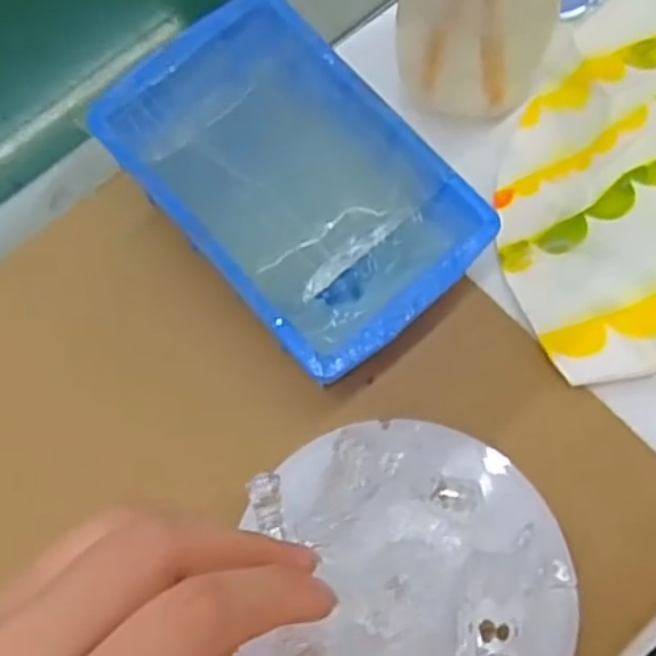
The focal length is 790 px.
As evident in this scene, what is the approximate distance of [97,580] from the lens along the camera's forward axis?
16.3 cm

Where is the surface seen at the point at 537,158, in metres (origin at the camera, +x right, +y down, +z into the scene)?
(0.095, -0.077, 0.361)

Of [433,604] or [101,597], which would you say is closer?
[101,597]

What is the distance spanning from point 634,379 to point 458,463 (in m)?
0.085

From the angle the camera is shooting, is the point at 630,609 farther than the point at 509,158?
No

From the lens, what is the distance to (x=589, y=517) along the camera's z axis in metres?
0.316

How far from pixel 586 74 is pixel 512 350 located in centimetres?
13.7

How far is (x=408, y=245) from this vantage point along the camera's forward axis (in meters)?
0.343

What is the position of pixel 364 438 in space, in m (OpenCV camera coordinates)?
(0.015, 0.045, 0.321)

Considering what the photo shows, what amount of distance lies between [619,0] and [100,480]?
1.144 ft

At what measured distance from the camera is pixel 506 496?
31.3 cm

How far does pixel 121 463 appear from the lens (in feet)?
1.334

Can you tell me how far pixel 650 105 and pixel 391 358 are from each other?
16.2cm

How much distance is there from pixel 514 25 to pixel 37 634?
0.296 m

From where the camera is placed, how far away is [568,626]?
0.295m

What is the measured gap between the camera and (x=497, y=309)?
1.127 feet

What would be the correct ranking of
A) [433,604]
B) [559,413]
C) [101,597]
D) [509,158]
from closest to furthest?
[101,597], [433,604], [559,413], [509,158]

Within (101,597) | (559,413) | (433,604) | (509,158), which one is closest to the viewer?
(101,597)

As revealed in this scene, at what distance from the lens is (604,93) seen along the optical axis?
36.0 cm

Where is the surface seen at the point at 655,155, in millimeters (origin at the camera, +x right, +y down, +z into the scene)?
(145, -76, 352)

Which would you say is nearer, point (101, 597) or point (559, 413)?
point (101, 597)

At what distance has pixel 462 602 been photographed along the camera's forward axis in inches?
11.63

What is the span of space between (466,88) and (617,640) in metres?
0.242
